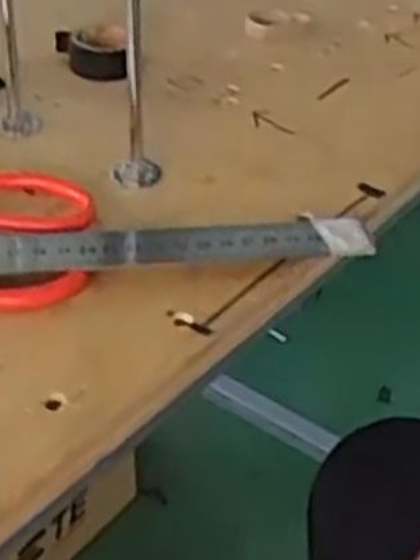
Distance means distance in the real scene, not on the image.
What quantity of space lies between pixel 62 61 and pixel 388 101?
0.622ft

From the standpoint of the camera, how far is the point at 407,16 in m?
0.651

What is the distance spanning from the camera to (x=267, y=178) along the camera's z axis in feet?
1.587

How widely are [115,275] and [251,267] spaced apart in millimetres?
60

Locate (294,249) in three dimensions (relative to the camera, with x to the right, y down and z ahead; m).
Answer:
(0.037, -0.013, 0.430)

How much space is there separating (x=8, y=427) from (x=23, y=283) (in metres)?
0.072

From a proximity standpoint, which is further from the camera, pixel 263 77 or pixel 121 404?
pixel 263 77

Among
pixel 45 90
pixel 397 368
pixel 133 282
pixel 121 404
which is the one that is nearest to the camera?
pixel 121 404

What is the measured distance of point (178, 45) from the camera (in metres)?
0.602

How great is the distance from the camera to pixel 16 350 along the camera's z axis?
0.374m

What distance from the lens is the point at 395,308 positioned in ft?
4.472

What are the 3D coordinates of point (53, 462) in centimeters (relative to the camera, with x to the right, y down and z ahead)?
(-5.4, 6.3, 33.5)

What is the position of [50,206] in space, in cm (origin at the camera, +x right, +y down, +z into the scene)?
(-7.4, -3.4, 45.7)

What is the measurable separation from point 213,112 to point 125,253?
153 millimetres

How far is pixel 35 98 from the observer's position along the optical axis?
1.781 ft

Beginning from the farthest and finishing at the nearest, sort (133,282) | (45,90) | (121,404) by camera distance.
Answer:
1. (45,90)
2. (133,282)
3. (121,404)

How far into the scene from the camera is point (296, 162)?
50.0cm

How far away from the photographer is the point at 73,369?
1.208 feet

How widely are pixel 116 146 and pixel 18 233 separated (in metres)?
0.094

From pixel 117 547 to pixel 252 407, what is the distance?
0.248 meters

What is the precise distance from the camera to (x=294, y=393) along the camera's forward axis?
4.661ft

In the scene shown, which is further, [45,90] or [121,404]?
[45,90]
